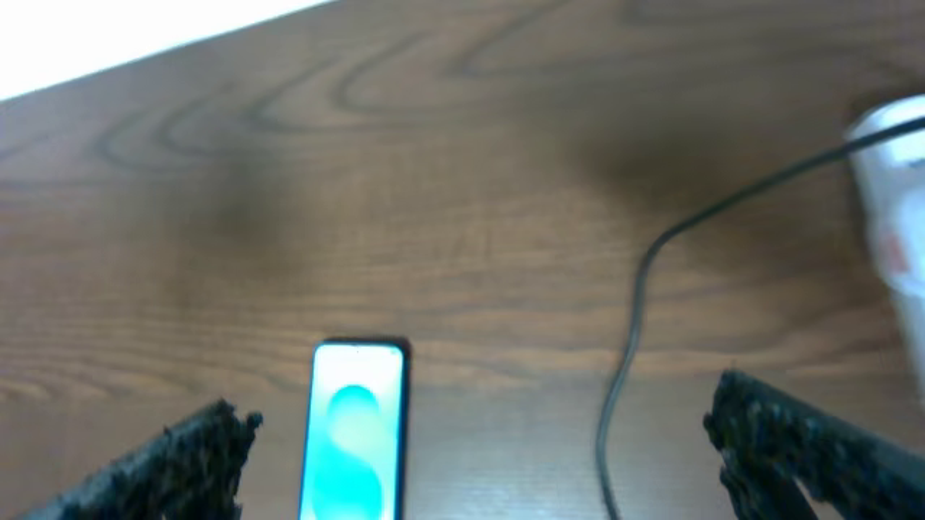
Input: Which vertical way does the arm shift, in its camera's picture, to aim straight at the small elongated white power strip @ (x=888, y=163)?
Output: up
Input: Approach-axis distance from fingertips to the small elongated white power strip @ (x=888, y=163), please.
Output: 17.5 centimetres
Input: Report the distance the phone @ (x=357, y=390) lies ahead of the fingertips along the gripper's heading.
Output: 18.6 centimetres
Input: What's the sideways correction so the jaws line up with the phone?
Output: left: 7.1 centimetres
